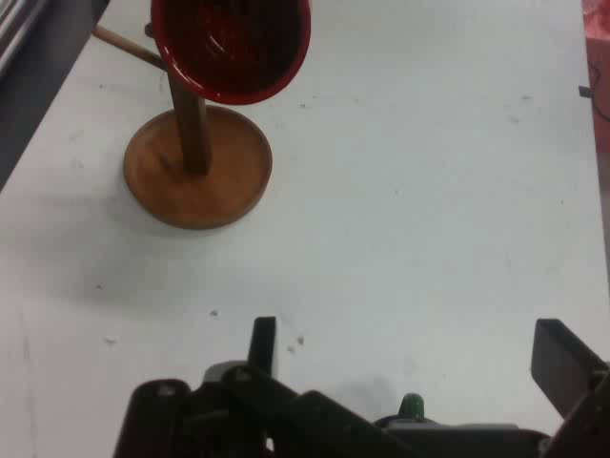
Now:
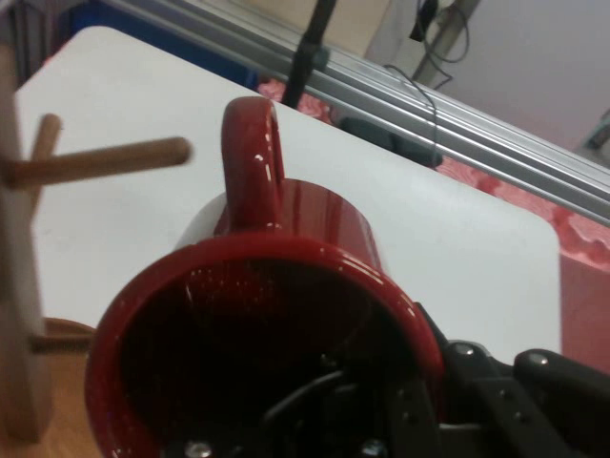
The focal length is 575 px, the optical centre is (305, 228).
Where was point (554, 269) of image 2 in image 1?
[578, 21]
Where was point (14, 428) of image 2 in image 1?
[190, 162]
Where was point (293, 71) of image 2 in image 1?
out of view
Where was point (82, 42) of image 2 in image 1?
out of view
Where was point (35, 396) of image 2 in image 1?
[200, 119]
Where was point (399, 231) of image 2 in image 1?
[437, 17]
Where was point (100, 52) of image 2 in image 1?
out of view
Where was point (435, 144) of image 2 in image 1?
out of view
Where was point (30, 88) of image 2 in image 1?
out of view
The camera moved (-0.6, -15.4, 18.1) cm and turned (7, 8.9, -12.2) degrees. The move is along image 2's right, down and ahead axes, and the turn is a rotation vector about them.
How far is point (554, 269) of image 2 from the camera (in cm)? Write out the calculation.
Same point in image 1: (578, 21)
Lens distortion: small
With the camera's turn undone = (578, 21) rotated by (-7, -8.9, 12.2) degrees = (496, 154)
Parallax in y = 154 − 269 = -115 px
Pixels from centre = 154 − 228 = -74 px
Depth = (focal length × move down − pixels from centre × move ahead) ÷ parallax = (575 × (-15.4) − (-74) × 18.1) ÷ (-115) = (-8855 − (-1339.4)) ÷ (-115) = -7515.6 ÷ (-115) = 65.4 cm
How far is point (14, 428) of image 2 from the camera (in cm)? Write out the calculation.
Same point in image 1: (190, 162)
Lens distortion: small
With the camera's turn undone = (190, 162) rotated by (-7, -8.9, 12.2) degrees = (105, 198)
Parallax in y = 198 − 428 = -230 px
Pixels from centre = 198 − 228 = -30 px
Depth = (focal length × move down − pixels from centre × move ahead) ÷ parallax = (575 × (-15.4) − (-30) × 18.1) ÷ (-230) = (-8855 − (-543)) ÷ (-230) = -8312 ÷ (-230) = 36.1 cm
